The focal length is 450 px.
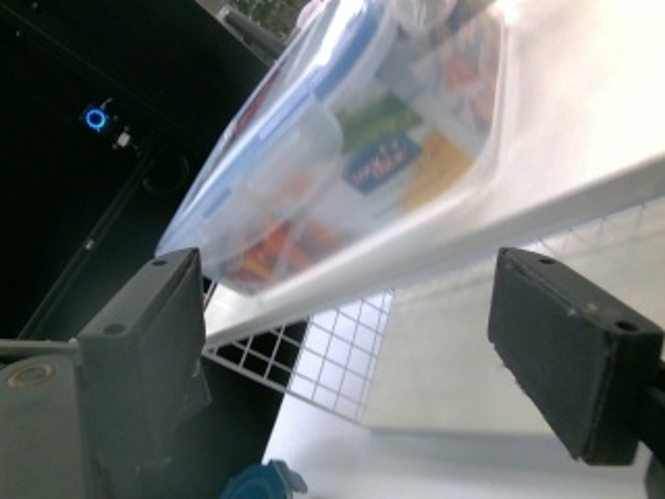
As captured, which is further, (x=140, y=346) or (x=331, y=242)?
(x=331, y=242)

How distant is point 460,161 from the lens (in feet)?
0.517

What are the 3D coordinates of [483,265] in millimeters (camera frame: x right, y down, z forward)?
(135, 14, 414)

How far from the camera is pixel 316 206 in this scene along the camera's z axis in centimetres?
18.8

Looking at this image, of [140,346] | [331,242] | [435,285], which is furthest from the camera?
[435,285]

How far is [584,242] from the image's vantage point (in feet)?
1.122

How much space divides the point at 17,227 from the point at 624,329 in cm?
143.7

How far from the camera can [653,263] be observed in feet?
0.965

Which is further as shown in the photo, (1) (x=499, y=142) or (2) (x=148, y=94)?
(2) (x=148, y=94)

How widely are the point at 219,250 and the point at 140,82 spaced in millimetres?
1428

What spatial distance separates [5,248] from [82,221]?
20.8 cm

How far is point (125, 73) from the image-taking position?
4.636 feet

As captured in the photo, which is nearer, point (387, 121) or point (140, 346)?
point (140, 346)

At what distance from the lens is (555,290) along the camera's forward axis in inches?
3.20

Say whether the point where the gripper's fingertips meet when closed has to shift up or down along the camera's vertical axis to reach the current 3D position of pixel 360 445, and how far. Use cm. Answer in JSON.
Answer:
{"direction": "down", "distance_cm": 18.4}

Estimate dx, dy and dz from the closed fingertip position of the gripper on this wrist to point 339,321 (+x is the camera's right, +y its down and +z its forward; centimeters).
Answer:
(0.6, 8.4, 46.1)

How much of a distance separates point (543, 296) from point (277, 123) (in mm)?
107

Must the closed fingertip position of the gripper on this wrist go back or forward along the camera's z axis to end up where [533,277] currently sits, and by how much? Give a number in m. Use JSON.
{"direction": "back", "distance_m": 0.025}

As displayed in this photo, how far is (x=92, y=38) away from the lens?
1.347m

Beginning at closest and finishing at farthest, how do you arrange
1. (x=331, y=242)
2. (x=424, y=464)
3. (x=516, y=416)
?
1. (x=331, y=242)
2. (x=516, y=416)
3. (x=424, y=464)

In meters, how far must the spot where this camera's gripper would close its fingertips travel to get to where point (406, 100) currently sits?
0.064

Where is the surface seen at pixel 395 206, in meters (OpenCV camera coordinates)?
(0.024, -0.017, 0.178)

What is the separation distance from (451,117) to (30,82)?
1.611 m

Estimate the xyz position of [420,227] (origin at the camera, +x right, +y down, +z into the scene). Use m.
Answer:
(0.034, -0.008, 0.178)

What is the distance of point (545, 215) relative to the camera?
0.137 m

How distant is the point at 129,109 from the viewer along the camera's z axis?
4.725 ft

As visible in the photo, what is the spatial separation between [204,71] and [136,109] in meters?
0.270
